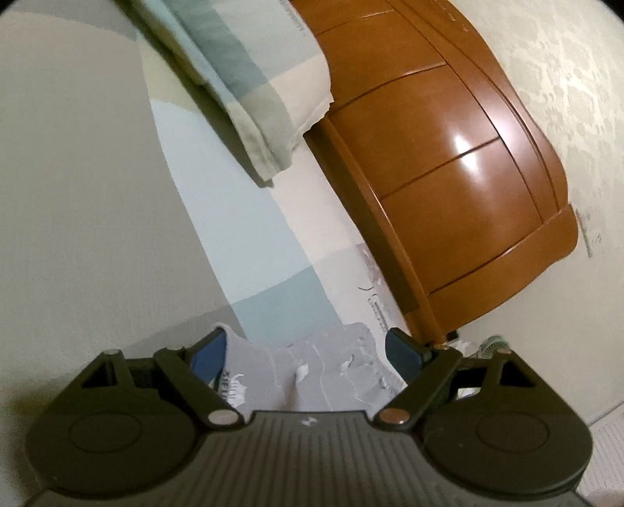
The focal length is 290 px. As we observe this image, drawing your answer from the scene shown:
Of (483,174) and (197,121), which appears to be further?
(483,174)

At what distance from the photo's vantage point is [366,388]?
1.082 feet

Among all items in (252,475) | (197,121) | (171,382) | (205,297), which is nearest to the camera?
(252,475)

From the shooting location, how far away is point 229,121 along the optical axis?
379 millimetres

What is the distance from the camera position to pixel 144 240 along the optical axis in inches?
7.21

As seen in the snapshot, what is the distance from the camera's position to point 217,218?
26.7cm

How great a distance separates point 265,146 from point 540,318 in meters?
0.94

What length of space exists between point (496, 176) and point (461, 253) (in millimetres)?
216

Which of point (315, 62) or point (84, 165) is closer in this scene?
point (84, 165)

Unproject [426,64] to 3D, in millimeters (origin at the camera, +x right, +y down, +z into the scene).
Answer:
(316, -534, 605)

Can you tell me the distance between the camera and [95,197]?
0.16 meters

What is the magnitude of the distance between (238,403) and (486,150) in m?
0.74

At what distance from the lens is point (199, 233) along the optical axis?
23.7cm

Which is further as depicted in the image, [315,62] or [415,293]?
[415,293]

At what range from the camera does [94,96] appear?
174 mm

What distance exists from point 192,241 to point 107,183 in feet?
0.28

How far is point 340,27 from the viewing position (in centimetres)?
64.6

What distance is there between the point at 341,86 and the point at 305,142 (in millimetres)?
193

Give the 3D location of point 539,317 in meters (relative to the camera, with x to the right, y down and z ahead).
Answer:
(0.743, 0.177, 0.709)

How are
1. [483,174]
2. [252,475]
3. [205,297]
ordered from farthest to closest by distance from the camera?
[483,174] > [205,297] > [252,475]

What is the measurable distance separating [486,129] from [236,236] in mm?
679

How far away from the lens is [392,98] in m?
0.64

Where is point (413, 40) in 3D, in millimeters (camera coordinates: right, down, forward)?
(294, -628, 607)
